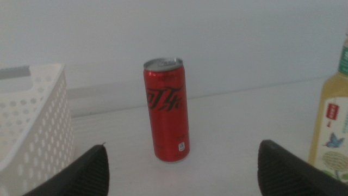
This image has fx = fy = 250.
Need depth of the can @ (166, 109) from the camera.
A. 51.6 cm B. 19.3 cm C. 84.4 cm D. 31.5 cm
D. 31.5 cm
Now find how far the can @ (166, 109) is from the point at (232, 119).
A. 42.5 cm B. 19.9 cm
B. 19.9 cm
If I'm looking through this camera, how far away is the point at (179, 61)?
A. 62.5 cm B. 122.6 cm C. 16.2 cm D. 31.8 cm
D. 31.8 cm
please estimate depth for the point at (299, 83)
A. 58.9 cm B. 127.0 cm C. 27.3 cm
A. 58.9 cm
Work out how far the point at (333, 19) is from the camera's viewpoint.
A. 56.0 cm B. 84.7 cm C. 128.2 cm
A. 56.0 cm
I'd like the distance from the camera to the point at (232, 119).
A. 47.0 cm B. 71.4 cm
A. 47.0 cm
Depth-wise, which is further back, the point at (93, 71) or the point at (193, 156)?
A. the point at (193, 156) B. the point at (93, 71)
B. the point at (93, 71)
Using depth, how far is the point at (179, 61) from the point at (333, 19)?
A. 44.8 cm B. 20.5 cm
A. 44.8 cm
